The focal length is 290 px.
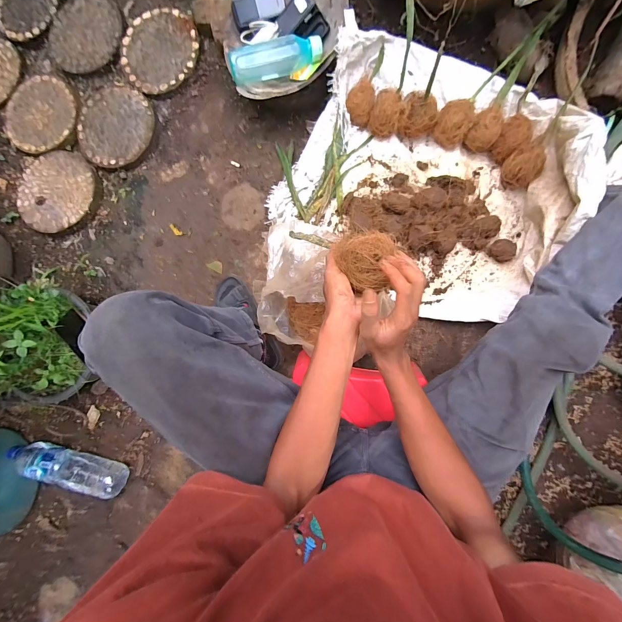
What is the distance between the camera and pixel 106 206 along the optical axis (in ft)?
2.810

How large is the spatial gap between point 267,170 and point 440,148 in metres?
0.457

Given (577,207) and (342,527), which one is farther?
(577,207)

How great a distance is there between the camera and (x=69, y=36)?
33.54 inches

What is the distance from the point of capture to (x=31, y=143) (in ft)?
2.794

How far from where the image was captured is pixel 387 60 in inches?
28.54

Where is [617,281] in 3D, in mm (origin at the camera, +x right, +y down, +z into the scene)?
(537, -51, 509)

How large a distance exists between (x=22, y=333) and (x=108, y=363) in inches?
22.78

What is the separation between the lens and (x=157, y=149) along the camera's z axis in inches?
33.35

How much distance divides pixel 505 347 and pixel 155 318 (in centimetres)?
54.1

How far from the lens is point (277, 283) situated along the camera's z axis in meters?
0.668

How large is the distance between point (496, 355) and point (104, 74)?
125.8cm

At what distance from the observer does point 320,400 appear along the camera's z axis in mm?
391

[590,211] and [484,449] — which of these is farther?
[590,211]

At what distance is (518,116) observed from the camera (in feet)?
2.215

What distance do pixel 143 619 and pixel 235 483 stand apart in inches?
6.52

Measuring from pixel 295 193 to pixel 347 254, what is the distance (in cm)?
47.0

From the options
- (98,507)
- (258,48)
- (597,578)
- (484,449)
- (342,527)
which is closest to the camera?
(342,527)

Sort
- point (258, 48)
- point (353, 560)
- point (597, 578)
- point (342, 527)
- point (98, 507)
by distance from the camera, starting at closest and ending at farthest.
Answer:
point (353, 560), point (342, 527), point (597, 578), point (258, 48), point (98, 507)

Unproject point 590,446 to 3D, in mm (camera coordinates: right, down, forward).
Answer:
(642, 311, 670)

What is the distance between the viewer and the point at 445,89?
2.321 feet

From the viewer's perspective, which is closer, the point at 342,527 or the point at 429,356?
the point at 342,527

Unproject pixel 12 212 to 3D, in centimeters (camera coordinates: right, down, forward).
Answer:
(-89.7, -29.5, 86.6)
